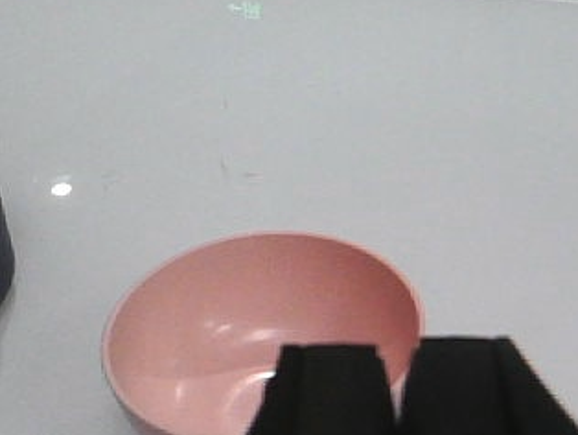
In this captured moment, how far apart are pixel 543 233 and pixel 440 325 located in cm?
10.7

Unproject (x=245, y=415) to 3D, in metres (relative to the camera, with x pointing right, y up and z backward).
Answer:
(-0.019, -0.088, -0.414)

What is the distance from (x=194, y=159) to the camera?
0.625m

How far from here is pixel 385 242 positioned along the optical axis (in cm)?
53.5

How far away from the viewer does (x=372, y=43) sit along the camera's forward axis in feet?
2.565

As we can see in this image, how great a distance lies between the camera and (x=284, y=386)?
0.106 metres

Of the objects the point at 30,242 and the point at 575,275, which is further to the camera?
the point at 30,242

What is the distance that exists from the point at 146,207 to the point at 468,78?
29.0 centimetres

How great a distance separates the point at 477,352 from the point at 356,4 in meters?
0.780

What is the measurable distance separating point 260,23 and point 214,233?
0.333 metres

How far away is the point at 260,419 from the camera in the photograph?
3.94 inches

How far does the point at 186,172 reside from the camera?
611mm

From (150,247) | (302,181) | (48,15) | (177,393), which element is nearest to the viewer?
(177,393)

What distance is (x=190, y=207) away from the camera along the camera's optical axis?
577 mm

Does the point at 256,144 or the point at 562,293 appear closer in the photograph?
the point at 562,293

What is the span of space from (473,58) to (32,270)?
0.402 metres

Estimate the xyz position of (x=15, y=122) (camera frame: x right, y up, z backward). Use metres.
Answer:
(-0.198, 0.070, -0.682)

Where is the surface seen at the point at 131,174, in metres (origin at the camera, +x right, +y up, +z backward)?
(-0.103, 0.029, -0.612)

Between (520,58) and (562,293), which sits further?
(520,58)

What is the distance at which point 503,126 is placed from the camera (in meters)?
0.646

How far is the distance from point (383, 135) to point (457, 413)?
0.551 metres

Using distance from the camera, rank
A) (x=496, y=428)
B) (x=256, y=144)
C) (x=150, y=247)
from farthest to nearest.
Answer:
(x=256, y=144) → (x=150, y=247) → (x=496, y=428)

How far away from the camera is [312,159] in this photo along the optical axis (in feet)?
2.028
